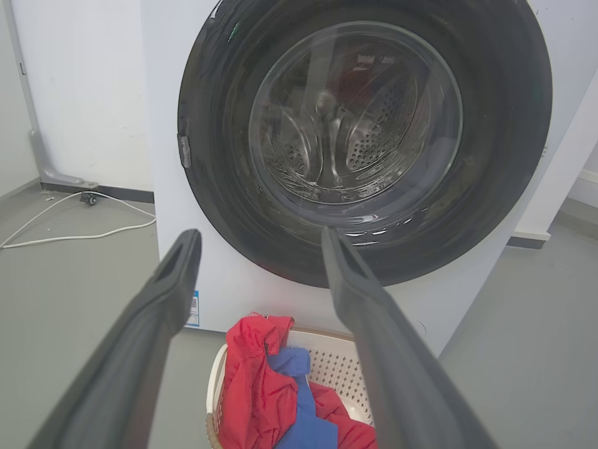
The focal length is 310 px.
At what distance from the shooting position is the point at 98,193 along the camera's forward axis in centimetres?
112.3

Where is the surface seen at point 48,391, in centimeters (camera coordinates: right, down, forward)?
(-46.8, 31.5, 52.6)

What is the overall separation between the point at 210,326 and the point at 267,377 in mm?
212

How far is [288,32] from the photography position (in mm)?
371

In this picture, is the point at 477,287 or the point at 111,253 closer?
the point at 477,287

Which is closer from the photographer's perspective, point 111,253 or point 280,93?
point 280,93

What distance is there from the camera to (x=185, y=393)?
56.8cm

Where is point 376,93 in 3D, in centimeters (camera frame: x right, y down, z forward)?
(11.3, -19.3, 44.9)

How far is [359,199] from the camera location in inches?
21.42

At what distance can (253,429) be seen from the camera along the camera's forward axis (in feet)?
1.443

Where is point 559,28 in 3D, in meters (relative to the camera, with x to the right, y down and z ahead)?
(0.328, -0.245, 0.379)

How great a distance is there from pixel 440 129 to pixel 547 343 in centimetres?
72.3

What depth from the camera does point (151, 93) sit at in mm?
412

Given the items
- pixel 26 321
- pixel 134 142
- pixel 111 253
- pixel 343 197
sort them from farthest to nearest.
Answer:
pixel 134 142 > pixel 111 253 > pixel 26 321 > pixel 343 197

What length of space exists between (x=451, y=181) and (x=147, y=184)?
1041mm

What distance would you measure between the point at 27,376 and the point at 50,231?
0.551 meters

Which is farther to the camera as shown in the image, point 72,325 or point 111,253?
point 111,253

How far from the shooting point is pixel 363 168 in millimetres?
521

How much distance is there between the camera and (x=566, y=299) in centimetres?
100.0

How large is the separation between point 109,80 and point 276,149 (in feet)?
2.637

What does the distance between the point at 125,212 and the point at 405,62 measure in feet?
3.448

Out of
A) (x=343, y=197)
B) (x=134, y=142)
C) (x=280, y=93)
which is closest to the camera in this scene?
(x=280, y=93)

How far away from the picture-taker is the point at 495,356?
765mm
